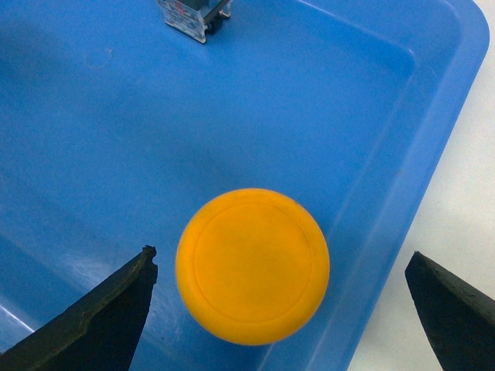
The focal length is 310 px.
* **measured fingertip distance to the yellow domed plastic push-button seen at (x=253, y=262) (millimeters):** 25
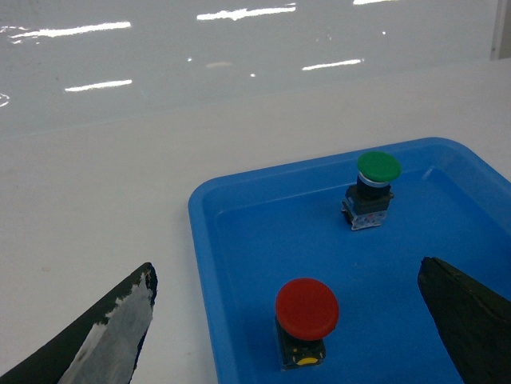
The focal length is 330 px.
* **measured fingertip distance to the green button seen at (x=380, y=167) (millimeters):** 208
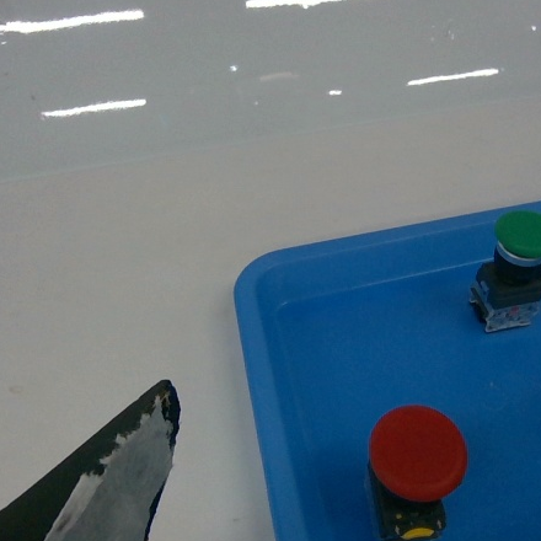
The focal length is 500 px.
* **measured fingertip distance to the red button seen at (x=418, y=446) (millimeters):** 102
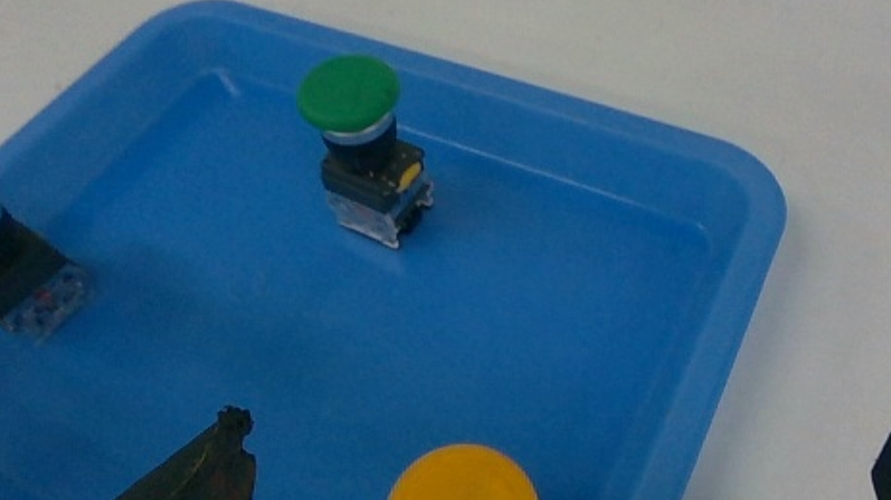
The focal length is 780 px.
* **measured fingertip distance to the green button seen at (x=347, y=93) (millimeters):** 211
